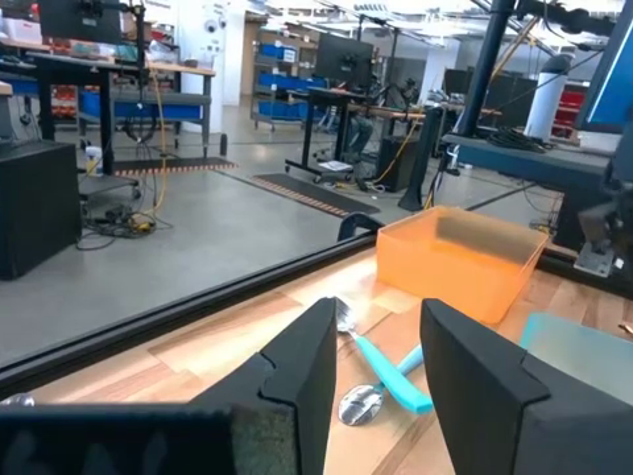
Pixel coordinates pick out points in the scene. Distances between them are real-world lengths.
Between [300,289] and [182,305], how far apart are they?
14.9 cm

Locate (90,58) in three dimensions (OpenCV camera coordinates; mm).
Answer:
(-1623, -1286, 3158)

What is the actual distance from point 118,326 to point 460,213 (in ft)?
1.919

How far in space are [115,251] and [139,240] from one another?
21.2cm

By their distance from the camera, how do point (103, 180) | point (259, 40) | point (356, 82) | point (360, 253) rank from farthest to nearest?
point (259, 40) → point (356, 82) → point (103, 180) → point (360, 253)

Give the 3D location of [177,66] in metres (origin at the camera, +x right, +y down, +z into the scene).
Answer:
(-1.561, -1.925, 4.907)

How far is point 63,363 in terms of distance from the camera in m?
0.345

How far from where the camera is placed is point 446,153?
4.083 ft

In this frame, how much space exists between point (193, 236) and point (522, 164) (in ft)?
7.925

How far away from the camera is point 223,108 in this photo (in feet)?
20.056

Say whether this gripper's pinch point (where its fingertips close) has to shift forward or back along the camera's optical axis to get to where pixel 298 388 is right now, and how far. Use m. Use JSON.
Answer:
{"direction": "back", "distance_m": 0.046}

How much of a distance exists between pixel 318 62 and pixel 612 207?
15.062 feet

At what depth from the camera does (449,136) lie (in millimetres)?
1206

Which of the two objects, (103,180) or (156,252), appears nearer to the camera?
(156,252)

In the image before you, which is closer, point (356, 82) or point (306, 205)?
point (306, 205)

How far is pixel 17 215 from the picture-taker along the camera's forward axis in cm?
215.7

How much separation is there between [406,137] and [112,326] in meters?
4.706

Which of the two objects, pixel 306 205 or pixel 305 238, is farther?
pixel 306 205

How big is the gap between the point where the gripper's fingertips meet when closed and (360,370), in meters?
0.302

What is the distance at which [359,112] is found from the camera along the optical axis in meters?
5.023

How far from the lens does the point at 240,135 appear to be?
20.711ft

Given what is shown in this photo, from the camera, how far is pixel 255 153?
5.816 metres

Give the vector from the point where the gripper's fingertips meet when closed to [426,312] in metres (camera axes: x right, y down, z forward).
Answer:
(0.009, -0.003, -0.010)

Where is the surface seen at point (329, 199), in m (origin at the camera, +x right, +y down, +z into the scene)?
(0.132, -0.376, 4.293)

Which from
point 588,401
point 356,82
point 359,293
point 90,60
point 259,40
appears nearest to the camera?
point 588,401

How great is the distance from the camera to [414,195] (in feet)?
14.372

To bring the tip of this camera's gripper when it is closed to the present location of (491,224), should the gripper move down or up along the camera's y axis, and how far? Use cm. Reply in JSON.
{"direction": "up", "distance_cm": 4.2}
